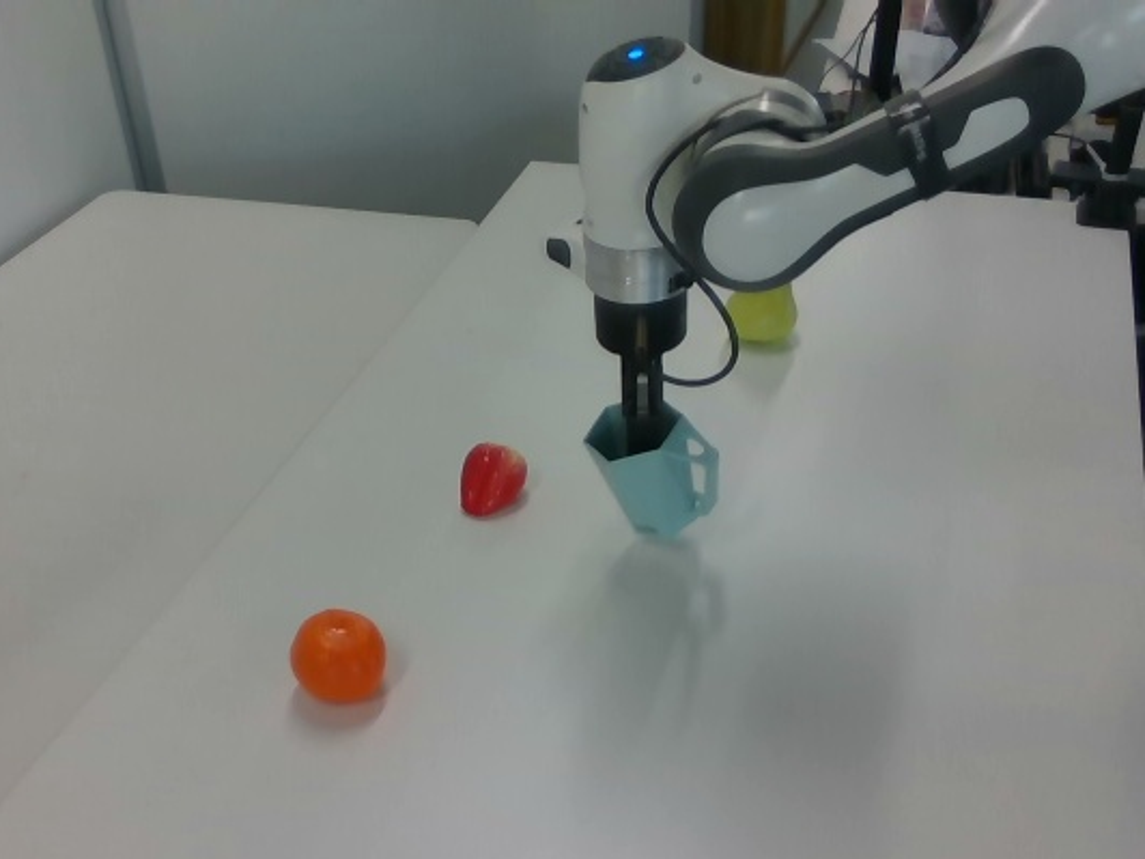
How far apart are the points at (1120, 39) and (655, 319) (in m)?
0.361
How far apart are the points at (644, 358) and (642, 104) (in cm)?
21.1
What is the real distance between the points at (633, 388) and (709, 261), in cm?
19.4
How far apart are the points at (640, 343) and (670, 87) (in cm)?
20.6
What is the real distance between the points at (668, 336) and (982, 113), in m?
0.298
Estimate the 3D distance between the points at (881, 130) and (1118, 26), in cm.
14.7
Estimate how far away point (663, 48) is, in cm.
91.3
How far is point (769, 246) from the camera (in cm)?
85.5
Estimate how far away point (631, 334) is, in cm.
103.1
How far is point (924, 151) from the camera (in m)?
0.817
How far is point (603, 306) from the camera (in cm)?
103.2
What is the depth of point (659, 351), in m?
1.040
